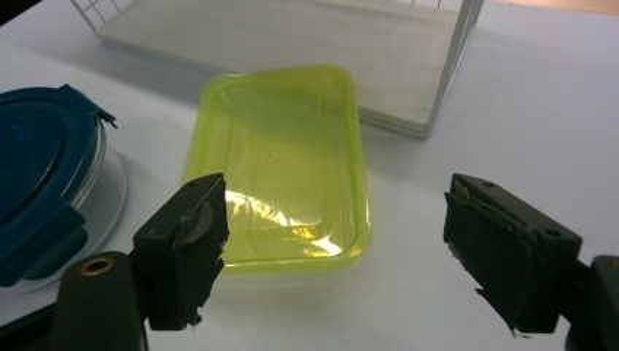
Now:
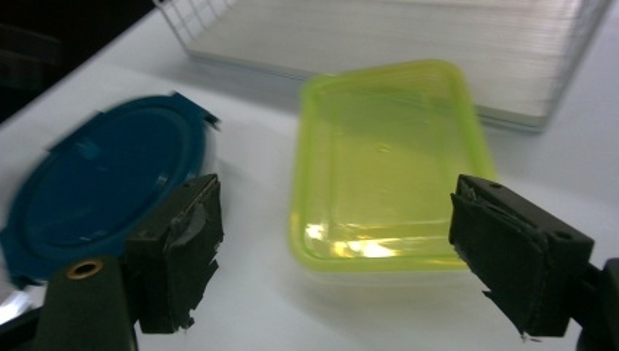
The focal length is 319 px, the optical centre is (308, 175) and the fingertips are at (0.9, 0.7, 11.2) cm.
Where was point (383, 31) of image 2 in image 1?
[297, 30]
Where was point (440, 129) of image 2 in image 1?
[329, 133]
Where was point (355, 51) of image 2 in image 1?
[268, 49]
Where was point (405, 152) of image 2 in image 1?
[295, 154]
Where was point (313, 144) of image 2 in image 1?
[206, 144]
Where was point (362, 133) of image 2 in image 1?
[258, 134]
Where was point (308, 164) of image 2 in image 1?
[199, 165]
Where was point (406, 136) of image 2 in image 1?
[298, 138]
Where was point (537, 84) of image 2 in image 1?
[426, 92]
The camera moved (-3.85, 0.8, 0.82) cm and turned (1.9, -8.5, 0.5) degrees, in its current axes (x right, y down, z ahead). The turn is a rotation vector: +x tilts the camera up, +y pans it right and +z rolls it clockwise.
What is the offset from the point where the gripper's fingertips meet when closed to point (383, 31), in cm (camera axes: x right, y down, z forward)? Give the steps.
Match in image 1: (297, 30)
Lens distortion: small
Without the rotation = (297, 30) rotated by (-1.9, 8.5, -0.5) degrees = (343, 42)
Shift in x = 343 - 383 = -40 px
Pixels from centre = 343 - 308 = 35 px
Depth = (focal length · move right - pixels from centre · move ahead) / shift = (319 · (-3.85) - 35 · 0.82) / (-40) = (-1228.15 - 28.7) / (-40) = -1256.85 / (-40) = 31.4 cm
Right of the camera = (x - centre x) · depth / focal length = (383 - 308) · 31.4 / 319 = 7.4 cm
Down from the camera = (y - centre y) · depth / focal length = (31 - 175) · 31.4 / 319 = -14.2 cm
From the fingertips = (right, down, depth) - fingertips = (7.4, -14.2, 31.4) - (0.9, 0.7, 11.2) = (6.5, -14.9, 20.2) cm
Between the fingers? no
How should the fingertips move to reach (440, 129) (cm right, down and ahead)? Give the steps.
Match in image 1: (329, 133)
Lens distortion: small
Without the rotation = (329, 133) rotated by (-1.9, 8.5, -0.5) degrees = (377, 143)
Shift in x = 377 - 440 = -63 px
Pixels from centre = 377 - 308 = 69 px
Depth = (focal length · move right - pixels from centre · move ahead) / shift = (319 · (-3.85) - 69 · 0.82) / (-63) = (-1228.15 - 56.58) / (-63) = -1284.73 / (-63) = 20.4 cm
Right of the camera = (x - centre x) · depth / focal length = (440 - 308) · 20.4 / 319 = 8.4 cm
Down from the camera = (y - centre y) · depth / focal length = (129 - 175) · 20.4 / 319 = -2.9 cm
From the fingertips = (right, down, depth) - fingertips = (8.4, -2.9, 20.4) - (0.9, 0.7, 11.2) = (7.5, -3.6, 9.2) cm
Between the fingers? no
